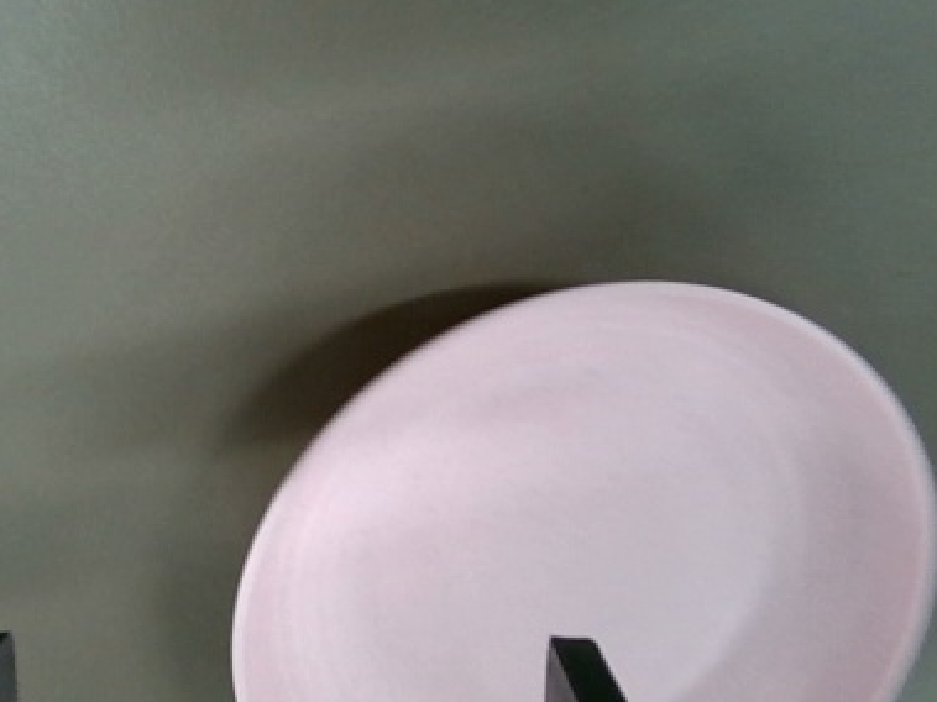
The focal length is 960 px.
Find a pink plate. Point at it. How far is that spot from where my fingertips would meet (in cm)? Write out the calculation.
Where the fingertips would meet: pixel (278, 699), depth: about 16.4 cm
Pink plate: pixel (592, 574), depth: about 28.6 cm
Forward = object depth - fingertip depth = 28.6 - 16.4 = 12.2 cm
Right of the fingertips: about 8.6 cm
Down from the fingertips: about 0.9 cm
Total distance = sqrt(forward^2 + right^2 + down^2) = sqrt(12.2^2 + 8.6^2 + 0.9^2) = 15.0 cm
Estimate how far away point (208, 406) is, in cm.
25.8
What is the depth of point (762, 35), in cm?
24.4
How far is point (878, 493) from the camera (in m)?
0.271
